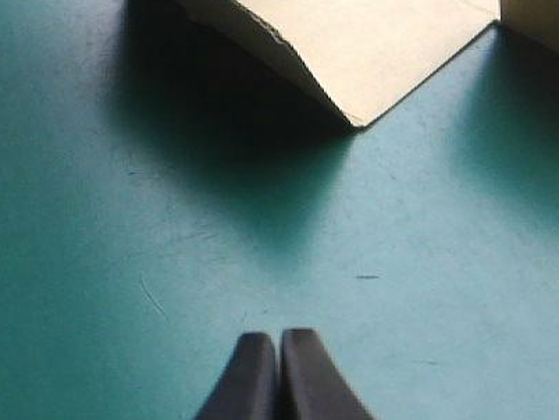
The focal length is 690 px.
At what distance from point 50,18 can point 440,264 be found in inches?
9.67

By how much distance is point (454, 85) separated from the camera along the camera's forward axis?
1.098 feet

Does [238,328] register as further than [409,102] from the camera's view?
No

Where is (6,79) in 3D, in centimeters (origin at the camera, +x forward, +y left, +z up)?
(34.6, 13.8, 6.6)

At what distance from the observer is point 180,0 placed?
364mm

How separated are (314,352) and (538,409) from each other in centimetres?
16.9

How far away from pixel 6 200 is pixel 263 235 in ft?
0.378

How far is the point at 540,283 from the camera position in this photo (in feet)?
0.894

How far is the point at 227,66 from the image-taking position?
348 millimetres

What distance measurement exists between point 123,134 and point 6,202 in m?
0.060

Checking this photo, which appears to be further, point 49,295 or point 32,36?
point 32,36

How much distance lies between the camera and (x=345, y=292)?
0.272 m

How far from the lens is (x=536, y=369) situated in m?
0.253

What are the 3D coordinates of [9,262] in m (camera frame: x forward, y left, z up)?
(0.285, 0.112, -0.022)

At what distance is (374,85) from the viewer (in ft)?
1.103

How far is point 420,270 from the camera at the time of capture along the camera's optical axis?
27.7 centimetres

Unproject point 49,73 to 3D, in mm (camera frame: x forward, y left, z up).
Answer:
(348, 117, 70)

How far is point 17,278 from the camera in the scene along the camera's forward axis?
0.919 ft

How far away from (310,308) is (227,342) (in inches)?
1.38

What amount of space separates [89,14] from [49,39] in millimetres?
27

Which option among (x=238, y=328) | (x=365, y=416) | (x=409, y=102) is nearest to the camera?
(x=365, y=416)

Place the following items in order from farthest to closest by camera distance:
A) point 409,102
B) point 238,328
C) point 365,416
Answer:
point 409,102
point 238,328
point 365,416
